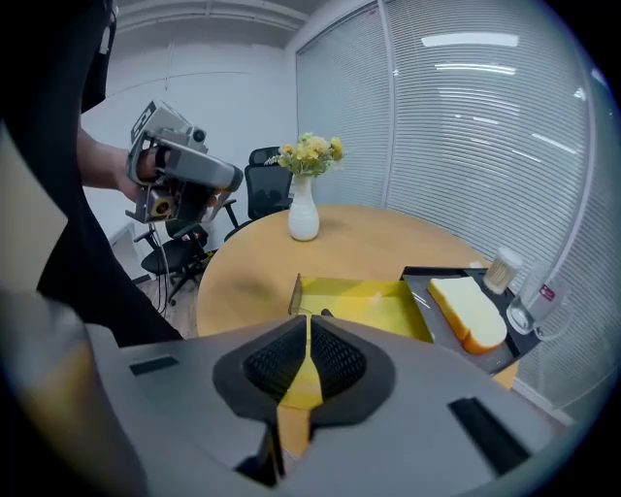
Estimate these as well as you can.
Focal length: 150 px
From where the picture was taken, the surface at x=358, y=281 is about 25.9 cm away.
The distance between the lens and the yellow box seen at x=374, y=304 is 25.8 cm.
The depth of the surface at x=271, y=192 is 134.0 cm.
